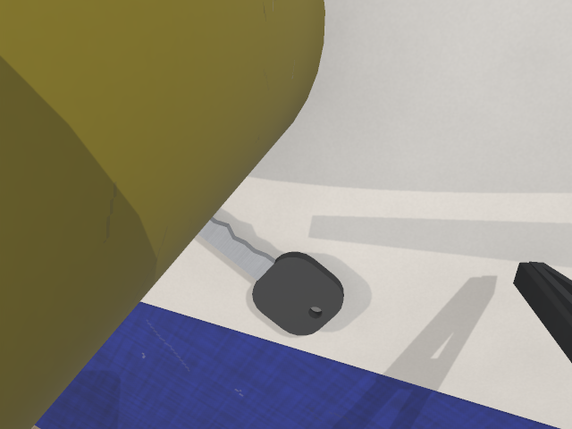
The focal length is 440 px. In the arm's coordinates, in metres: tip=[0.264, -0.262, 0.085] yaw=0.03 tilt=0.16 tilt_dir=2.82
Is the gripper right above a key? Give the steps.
Key: pixel (281, 281)
Going straight down, the gripper lands at: (304, 234)
Error right in the image ≈ -0.005 m
Error up in the image ≈ -0.014 m
Image right, in the arm's axes = (cos(yaw), sin(yaw)) = (cos(0.03), sin(0.03)) = (1.000, 0.030)
Image up, in the arm's axes = (-sin(yaw), cos(yaw)) = (-0.030, 1.000)
Move = error right · image right + error up · image up = -0.005 · (1.000, 0.030) + (-0.014) · (-0.030, 1.000) = (-0.005, -0.014) m
Goal = tip + move = (0.264, -0.262) + (-0.005, -0.014) = (0.259, -0.276) m
Distance to move = √((-0.005)² + (-0.014)²) = 0.015 m
Lined up (within 0.02 m)? 0.015 < 0.02, so yes
